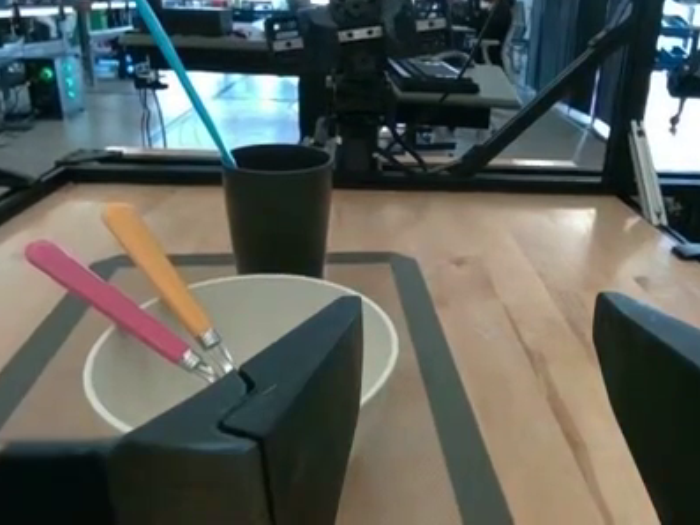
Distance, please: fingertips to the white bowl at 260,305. roughly 27.1 centimetres
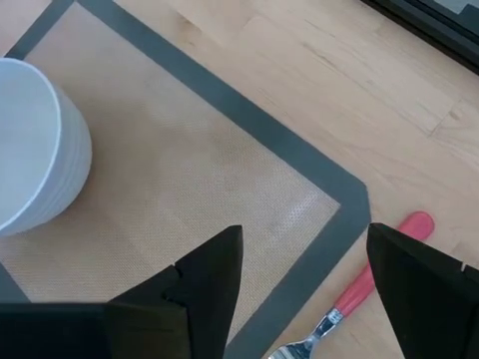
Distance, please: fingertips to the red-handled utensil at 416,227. roughly 16.2 centimetres
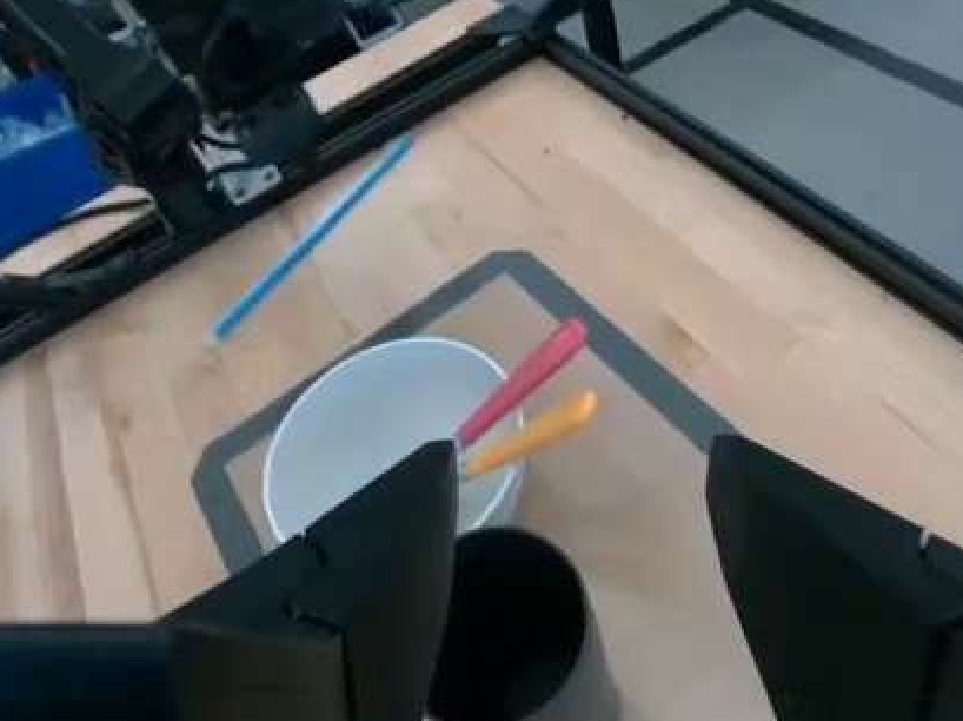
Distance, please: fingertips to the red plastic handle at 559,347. roughly 27.7 centimetres
